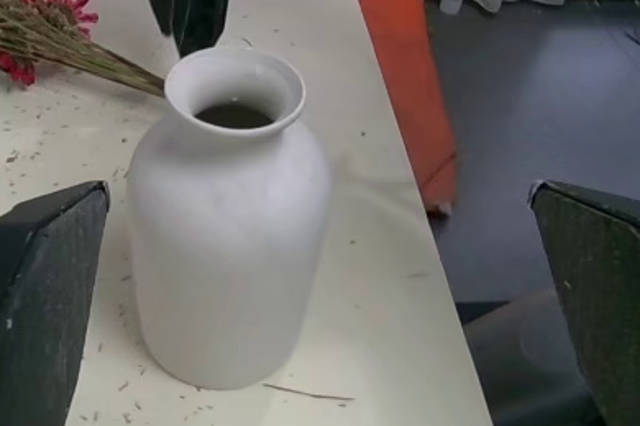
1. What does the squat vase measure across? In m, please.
0.070
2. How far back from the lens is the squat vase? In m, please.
0.211
